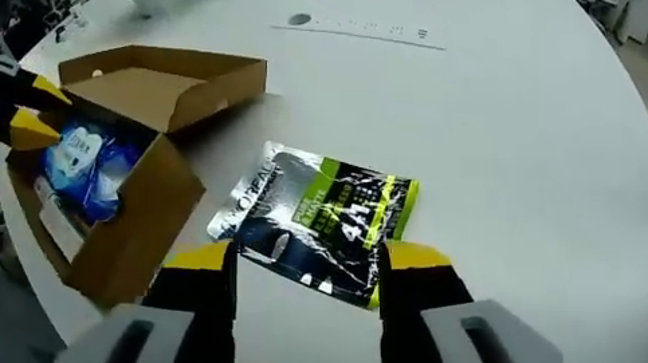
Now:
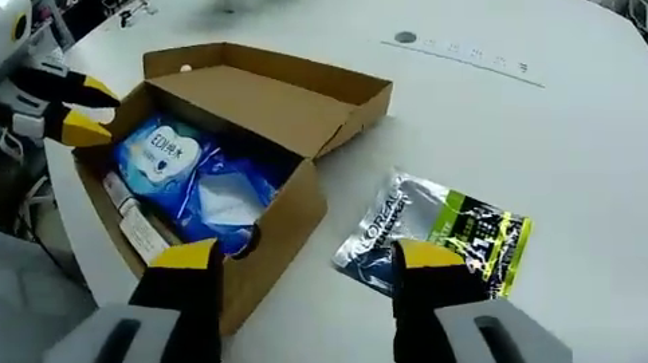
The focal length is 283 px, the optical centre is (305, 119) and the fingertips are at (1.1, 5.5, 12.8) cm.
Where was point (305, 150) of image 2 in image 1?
[160, 126]
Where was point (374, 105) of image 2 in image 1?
[242, 82]
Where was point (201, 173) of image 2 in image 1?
[101, 162]
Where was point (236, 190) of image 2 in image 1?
[121, 172]
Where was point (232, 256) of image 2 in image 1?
[101, 222]
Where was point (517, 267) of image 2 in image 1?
[403, 231]
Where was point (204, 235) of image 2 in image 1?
[97, 213]
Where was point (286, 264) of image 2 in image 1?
[171, 240]
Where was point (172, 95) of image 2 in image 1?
[79, 97]
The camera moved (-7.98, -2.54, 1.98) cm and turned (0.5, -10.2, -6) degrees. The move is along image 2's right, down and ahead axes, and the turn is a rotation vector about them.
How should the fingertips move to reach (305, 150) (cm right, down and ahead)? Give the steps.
Same point in image 1: (160, 126)
Lens distortion: too large to triangulate
Depth by eye ≈ 21.4 cm
Right of the camera = (x − centre x) × depth ÷ focal length = (305 − 305) × 21.4 ÷ 283 = 0.0 cm
Down from the camera = (y − centre y) × depth ÷ focal length = (150 − 119) × 21.4 ÷ 283 = 2.3 cm
Offset = (right, down, depth) − fingertips = (0.0, 2.3, 21.4) − (1.1, 5.5, 12.8) = (-1.1, -3.2, 8.6) cm
Between the fingers? no
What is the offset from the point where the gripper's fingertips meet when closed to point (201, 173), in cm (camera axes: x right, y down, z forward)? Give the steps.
Same point in image 1: (101, 162)
Lens distortion: too large to triangulate
Depth by eye ≈ 26.7 cm
Right of the camera ≈ -10.5 cm
Down from the camera ≈ 5.4 cm
Offset = (right, down, depth) − fingertips = (-10.5, 5.4, 26.7) − (1.1, 5.5, 12.8) = (-11.6, -0.1, 13.9) cm
Between the fingers? no
